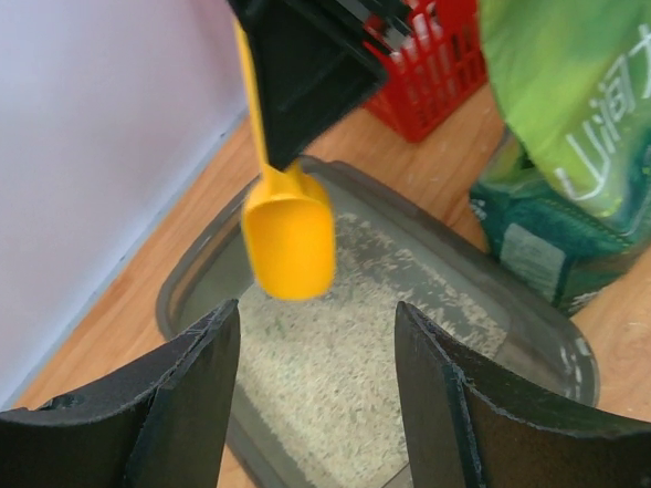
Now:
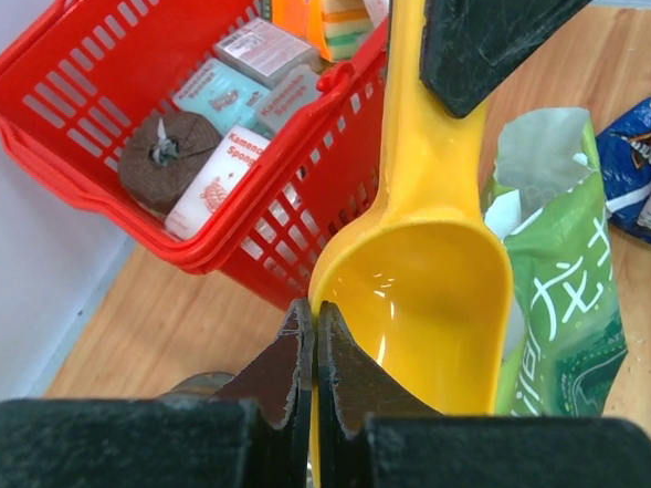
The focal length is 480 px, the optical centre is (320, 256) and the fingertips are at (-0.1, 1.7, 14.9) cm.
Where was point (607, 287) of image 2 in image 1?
out of view
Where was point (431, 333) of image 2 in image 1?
out of view
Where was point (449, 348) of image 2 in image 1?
out of view
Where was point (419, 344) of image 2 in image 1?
out of view
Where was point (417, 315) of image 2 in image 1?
out of view
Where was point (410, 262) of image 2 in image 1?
out of view
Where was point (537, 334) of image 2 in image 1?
[633, 87]
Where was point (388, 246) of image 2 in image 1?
out of view
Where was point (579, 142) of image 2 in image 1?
out of view
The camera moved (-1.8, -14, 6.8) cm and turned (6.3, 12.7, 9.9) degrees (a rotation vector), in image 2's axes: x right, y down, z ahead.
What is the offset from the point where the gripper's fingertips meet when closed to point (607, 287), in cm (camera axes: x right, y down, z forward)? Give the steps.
Match in image 1: out of view, so can't triangulate
Estimated depth ≈ 27.3 cm
Right of the camera ≈ 16.5 cm
Down from the camera ≈ 1.7 cm
Offset = (right, down, depth) − fingertips = (16.5, 1.7, 27.3) − (-0.1, 1.7, 14.9) = (16.6, 0.0, 12.4) cm
If I closed now, would that point be between the fingertips? no
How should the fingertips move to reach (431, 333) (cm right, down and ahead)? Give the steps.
Match in image 1: out of view, so can't triangulate
Estimated depth ≈ 15.5 cm
Right of the camera = (x − centre x) × depth ÷ focal length = (431 − 320) × 15.5 ÷ 480 = 3.6 cm
Down from the camera = (y − centre y) × depth ÷ focal length = (333 − 256) × 15.5 ÷ 480 = 2.5 cm
Offset = (right, down, depth) − fingertips = (3.6, 2.5, 15.5) − (-0.1, 1.7, 14.9) = (3.7, 0.8, 0.6) cm
If I closed now, would that point be between the fingertips? maybe
